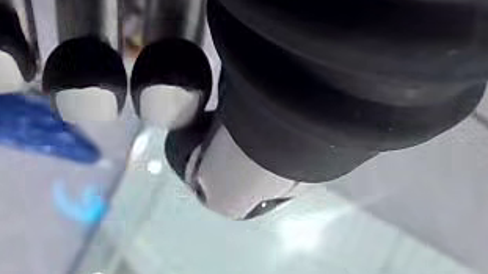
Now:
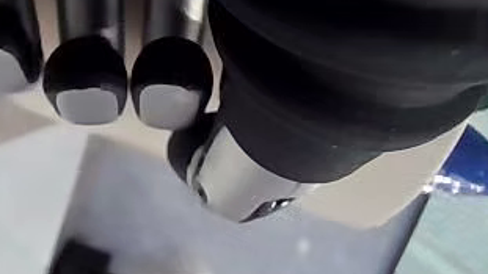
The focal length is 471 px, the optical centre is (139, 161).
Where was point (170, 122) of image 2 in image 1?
on the gripper
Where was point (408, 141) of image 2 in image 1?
on the gripper
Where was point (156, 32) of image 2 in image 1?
on the gripper
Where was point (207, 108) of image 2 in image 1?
on the gripper
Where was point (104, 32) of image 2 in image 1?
on the gripper
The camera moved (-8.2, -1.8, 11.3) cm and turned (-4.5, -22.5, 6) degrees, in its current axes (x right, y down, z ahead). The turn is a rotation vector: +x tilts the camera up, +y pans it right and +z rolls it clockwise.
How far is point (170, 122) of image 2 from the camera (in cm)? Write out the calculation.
Same point in image 1: it moves with the camera, so can't triangulate
Depth ≈ 10.9 cm
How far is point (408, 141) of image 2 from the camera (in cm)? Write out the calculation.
Same point in image 1: it moves with the camera, so can't triangulate
Depth ≈ 6.9 cm
